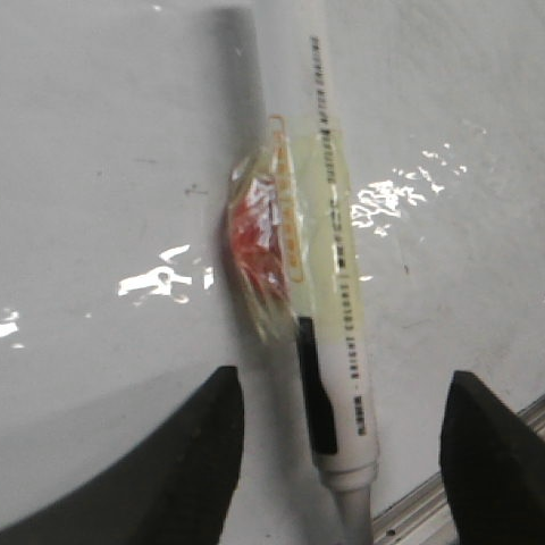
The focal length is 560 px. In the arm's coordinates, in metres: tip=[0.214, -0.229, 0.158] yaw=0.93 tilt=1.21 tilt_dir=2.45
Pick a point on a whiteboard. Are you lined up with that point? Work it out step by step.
Whiteboard: pixel (526, 136)
Spot straight below the gripper: (345, 409)
Offset right in the picture ≈ 0.062 m
Offset up in the picture ≈ 0.109 m
Picture right, in the arm's axes = (cos(yaw), sin(yaw)) = (cos(0.93), sin(0.93)) = (0.598, 0.802)
Picture up, in the arm's axes = (-sin(yaw), cos(yaw)) = (-0.802, 0.598)
Move = offset right × picture right + offset up × picture up = 0.062 × (0.598, 0.802) + 0.109 × (-0.802, 0.598) = (-0.050, 0.115) m
Goal = tip + move = (0.214, -0.229) + (-0.050, 0.115) = (0.164, -0.114) m
Length of the move = √((-0.050)² + 0.115²) = 0.125 m
Lined up (within 0.02 m)? 0.125 ≥ 0.02, so no
